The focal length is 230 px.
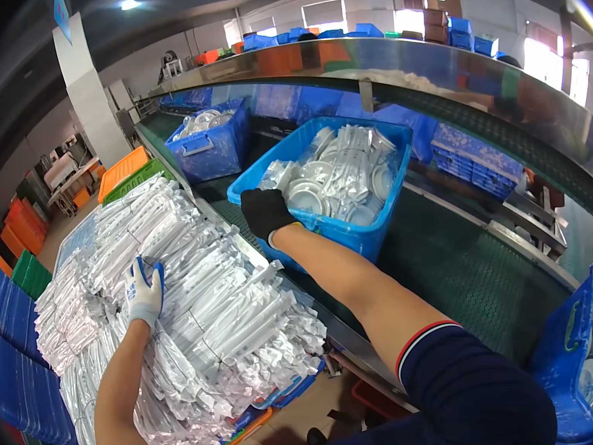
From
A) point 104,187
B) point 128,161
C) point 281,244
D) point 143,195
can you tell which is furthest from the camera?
point 128,161

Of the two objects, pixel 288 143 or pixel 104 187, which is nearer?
pixel 288 143

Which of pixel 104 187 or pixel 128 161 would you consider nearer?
pixel 104 187

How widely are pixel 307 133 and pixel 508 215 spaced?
112.8 centimetres

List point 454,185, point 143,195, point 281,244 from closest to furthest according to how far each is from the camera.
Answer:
point 281,244, point 143,195, point 454,185

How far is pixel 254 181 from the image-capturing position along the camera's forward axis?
0.617m

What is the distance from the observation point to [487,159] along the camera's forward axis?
1.679ft

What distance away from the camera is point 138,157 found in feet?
3.832

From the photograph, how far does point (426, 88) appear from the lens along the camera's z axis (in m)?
0.951

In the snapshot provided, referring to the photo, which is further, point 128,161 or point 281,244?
point 128,161

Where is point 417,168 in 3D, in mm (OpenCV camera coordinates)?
(552, -254, 939)

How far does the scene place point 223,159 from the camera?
1.115 m

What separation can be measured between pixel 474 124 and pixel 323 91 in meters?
0.880

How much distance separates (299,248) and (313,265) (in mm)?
40

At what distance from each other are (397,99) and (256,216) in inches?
15.89

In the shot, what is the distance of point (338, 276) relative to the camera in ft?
1.012

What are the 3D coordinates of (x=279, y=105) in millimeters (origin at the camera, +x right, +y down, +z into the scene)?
(-108, -703, 1266)

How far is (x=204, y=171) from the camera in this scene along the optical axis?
45.45 inches

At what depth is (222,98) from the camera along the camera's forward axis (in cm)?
176.1

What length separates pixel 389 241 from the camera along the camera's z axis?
2.366 ft

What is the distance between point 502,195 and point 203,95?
2.408 meters

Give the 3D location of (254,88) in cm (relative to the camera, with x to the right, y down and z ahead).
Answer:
(-30.2, -95.2, 143.8)

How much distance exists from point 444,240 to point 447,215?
0.132m
